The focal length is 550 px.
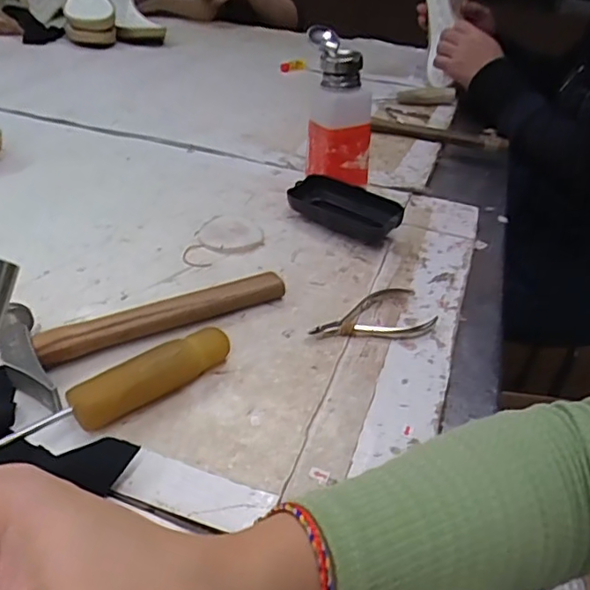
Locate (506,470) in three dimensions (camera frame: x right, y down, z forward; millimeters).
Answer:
(92, 76, 238)

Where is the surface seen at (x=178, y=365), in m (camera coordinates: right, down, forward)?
(-0.072, 0.043, 0.339)

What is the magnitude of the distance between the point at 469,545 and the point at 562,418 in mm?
94

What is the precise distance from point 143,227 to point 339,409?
10.58 inches

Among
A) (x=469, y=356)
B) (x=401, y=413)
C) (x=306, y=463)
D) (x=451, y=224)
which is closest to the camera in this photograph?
(x=306, y=463)

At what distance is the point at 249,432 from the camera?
329 mm

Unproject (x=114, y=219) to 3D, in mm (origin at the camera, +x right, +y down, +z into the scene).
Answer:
(-169, -71, 514)

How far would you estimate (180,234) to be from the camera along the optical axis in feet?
1.662

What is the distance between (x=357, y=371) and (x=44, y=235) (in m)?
0.310

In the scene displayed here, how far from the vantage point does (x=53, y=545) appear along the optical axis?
0.144 metres

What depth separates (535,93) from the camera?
2.847ft

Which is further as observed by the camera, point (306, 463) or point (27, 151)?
point (27, 151)

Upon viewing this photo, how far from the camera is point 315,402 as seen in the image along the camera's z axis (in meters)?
0.348

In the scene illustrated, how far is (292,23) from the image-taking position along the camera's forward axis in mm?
1298

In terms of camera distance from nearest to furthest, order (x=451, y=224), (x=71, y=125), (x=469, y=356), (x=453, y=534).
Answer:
1. (x=453, y=534)
2. (x=469, y=356)
3. (x=451, y=224)
4. (x=71, y=125)

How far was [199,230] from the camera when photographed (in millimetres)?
511

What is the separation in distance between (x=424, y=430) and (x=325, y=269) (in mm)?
178

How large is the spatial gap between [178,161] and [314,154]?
0.174 meters

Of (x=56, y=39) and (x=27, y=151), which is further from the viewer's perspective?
(x=56, y=39)

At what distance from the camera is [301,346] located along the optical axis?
392mm

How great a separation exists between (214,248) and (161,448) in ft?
0.711

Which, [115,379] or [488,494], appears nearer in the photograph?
[488,494]

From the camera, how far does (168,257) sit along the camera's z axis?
47.8 cm
